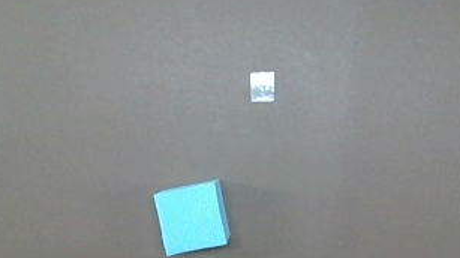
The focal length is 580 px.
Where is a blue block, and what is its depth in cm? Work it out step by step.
Pixel: (192, 216)
Edge pixels: (160, 224), (225, 211)
Apparent span = sqrt((225 - 160)**2 + (224 - 211)**2) = 66 px
Actual span ~ 6.2 cm
Distance from the camera = focal length * actual span / apparent span = 580 * 6.2 / 66 = 54.5 cm
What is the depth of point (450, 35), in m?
0.576
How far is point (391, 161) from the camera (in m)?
0.590
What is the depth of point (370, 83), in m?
0.583
